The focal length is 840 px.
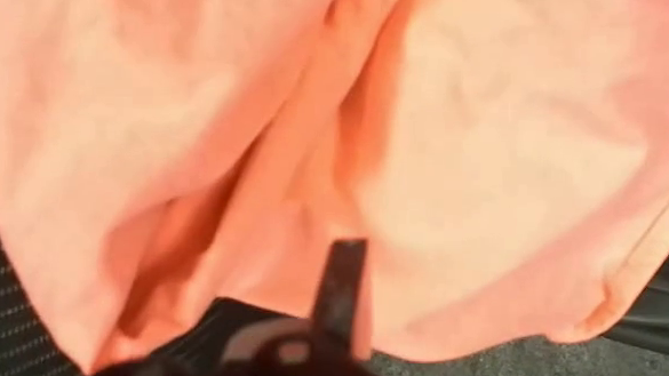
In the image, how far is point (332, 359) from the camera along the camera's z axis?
115 mm

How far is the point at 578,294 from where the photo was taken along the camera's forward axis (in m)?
0.36

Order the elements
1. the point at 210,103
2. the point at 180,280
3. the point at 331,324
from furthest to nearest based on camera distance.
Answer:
the point at 180,280 > the point at 210,103 > the point at 331,324

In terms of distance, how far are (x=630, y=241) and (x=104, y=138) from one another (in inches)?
8.90

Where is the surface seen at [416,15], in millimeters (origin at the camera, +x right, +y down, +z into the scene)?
(28, -59, 282)

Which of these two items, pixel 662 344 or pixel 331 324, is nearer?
pixel 331 324

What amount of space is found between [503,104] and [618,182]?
0.197ft

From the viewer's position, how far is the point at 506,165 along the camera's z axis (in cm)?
29.7

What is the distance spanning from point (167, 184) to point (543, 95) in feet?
0.43

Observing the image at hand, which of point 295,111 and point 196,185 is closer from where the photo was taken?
point 196,185

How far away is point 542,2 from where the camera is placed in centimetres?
26.4

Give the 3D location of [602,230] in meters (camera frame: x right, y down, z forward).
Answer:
(0.108, 0.017, 0.330)

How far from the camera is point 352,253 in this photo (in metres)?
0.15

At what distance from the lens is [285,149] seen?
27.5 cm

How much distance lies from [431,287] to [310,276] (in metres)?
0.05

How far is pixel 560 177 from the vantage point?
302 mm

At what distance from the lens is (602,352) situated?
4.807 ft

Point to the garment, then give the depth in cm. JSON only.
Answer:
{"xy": [530, 104], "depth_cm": 28.8}
